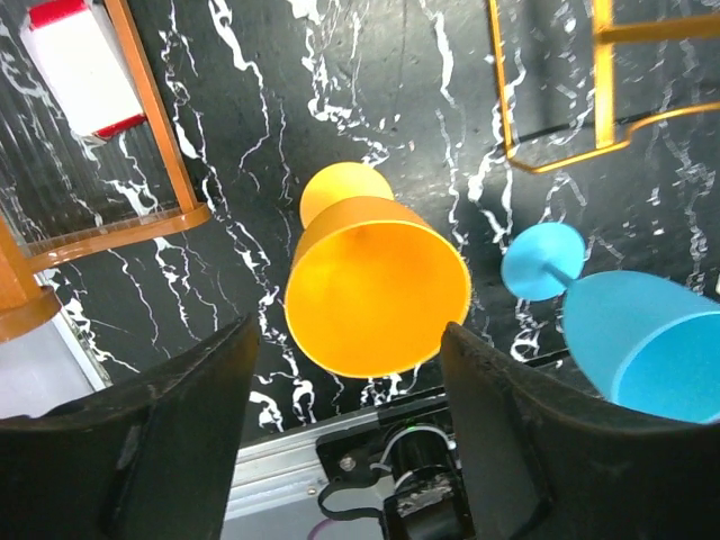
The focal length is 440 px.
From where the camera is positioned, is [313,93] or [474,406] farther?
[313,93]

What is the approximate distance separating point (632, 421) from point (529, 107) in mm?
319

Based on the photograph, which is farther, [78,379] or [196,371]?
[78,379]

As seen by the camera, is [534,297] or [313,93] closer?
[313,93]

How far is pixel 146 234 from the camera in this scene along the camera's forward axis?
0.987 ft

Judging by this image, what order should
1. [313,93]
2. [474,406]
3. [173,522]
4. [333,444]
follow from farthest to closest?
1. [333,444]
2. [313,93]
3. [474,406]
4. [173,522]

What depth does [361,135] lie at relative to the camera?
0.33m

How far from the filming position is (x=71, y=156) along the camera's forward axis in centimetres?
31.6

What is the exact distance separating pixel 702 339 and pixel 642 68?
0.675 ft

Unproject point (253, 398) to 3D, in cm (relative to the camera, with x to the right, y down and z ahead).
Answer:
(-9.3, 11.9, 41.7)

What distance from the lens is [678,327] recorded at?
0.28m

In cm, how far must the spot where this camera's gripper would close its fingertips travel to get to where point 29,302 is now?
14.3

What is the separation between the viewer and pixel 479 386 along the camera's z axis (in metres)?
0.10

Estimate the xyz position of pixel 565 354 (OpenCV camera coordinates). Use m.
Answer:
(0.210, 0.080, 0.431)

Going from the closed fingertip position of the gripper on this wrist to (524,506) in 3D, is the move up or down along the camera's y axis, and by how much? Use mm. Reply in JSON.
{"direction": "down", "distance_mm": 22}

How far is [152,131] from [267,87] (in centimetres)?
8.4

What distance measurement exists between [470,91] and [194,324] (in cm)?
29.2

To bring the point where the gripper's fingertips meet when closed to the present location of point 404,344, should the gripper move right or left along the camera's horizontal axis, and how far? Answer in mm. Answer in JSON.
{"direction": "right", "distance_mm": 29}

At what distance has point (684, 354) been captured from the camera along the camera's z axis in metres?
0.27

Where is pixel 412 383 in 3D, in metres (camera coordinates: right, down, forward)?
(0.058, 0.106, 0.426)

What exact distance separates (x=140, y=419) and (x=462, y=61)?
1.062 feet

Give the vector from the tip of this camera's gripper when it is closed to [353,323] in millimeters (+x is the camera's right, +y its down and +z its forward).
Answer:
(3, 9, 97)

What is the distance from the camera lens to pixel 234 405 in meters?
0.12

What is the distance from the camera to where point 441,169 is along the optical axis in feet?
1.14

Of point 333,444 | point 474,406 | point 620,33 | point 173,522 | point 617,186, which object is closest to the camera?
point 173,522

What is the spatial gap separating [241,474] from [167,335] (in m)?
0.17

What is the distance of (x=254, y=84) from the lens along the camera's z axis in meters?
0.31
